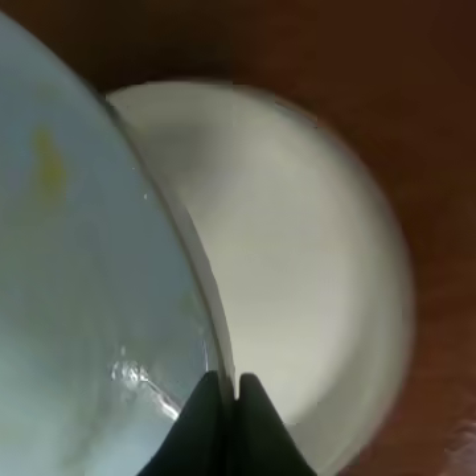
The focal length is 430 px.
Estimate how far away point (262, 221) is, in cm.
19.5
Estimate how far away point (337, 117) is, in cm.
18.2
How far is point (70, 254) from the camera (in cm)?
11.1
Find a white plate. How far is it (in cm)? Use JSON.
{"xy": [299, 266], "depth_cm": 19.2}
